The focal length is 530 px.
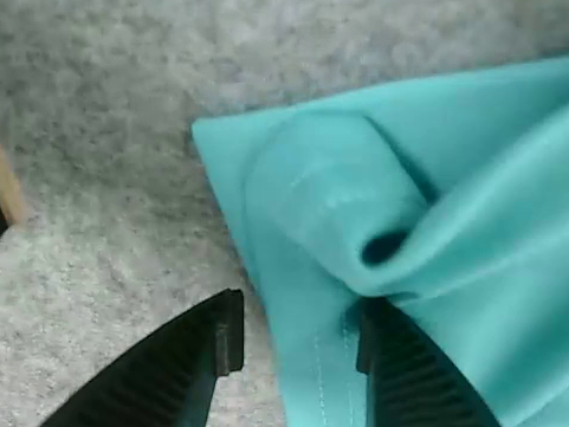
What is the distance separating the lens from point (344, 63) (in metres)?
0.090

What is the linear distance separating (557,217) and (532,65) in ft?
0.093

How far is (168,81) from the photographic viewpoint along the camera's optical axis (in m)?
0.094

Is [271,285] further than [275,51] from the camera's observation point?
Yes

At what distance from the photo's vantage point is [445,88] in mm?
91

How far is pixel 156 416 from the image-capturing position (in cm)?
8.8

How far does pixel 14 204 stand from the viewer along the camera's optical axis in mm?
117

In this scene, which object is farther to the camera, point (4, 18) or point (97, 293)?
point (97, 293)

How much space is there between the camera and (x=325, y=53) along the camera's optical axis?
0.292 ft

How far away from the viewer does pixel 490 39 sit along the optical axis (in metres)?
0.085

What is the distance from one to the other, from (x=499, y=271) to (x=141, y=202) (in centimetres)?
7.5

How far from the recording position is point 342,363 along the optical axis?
0.136 metres

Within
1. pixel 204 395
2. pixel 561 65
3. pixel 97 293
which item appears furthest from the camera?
pixel 97 293

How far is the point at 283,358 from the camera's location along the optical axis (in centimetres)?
13.7

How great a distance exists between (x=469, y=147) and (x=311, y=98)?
0.095ft

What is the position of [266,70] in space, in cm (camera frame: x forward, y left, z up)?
(9.2, 0.3, 2.5)

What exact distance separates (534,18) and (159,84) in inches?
2.44

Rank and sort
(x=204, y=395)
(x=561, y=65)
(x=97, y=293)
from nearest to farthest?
(x=561, y=65) < (x=204, y=395) < (x=97, y=293)

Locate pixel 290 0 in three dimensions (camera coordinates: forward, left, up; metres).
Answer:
(0.085, -0.001, 0.034)

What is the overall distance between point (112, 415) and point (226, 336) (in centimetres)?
3.1

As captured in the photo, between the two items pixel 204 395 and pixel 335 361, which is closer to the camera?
pixel 204 395

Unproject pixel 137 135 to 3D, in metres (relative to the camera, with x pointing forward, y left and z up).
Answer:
(0.102, 0.028, 0.015)

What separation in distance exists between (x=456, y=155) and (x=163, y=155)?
55mm
